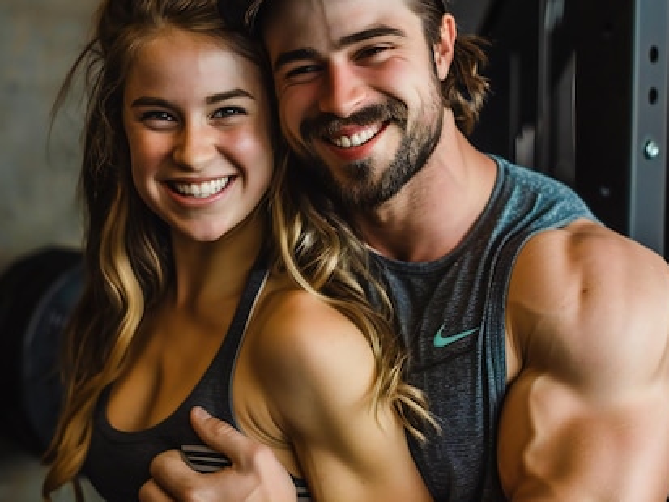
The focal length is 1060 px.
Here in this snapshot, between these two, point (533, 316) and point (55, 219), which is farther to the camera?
point (55, 219)

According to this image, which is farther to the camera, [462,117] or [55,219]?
[55,219]

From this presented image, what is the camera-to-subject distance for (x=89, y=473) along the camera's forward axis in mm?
1491

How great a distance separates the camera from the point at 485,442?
4.14 ft

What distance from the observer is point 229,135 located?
1308 mm

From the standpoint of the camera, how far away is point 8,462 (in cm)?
276

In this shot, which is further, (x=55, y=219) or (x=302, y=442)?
(x=55, y=219)

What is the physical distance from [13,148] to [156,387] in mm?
1446

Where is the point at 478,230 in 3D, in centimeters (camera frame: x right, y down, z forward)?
(18, -3, 131)

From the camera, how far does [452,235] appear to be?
1.32m

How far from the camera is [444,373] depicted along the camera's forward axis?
4.11ft

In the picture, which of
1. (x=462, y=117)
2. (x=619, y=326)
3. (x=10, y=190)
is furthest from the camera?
(x=10, y=190)

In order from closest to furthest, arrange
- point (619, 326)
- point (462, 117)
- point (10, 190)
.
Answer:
point (619, 326), point (462, 117), point (10, 190)

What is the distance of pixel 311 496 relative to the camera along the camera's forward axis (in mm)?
1307

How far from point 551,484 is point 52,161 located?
191 cm

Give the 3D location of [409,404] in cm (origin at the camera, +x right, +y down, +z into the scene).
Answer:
(9, 18, 124)

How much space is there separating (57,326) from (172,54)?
4.35ft

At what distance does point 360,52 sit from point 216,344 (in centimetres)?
41

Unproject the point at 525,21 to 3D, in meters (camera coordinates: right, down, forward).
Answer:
(0.33, -0.39, 1.82)

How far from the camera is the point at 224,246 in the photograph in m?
1.42

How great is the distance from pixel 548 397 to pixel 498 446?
0.10m

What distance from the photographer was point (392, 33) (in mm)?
1225

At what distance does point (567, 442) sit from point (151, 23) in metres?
0.71
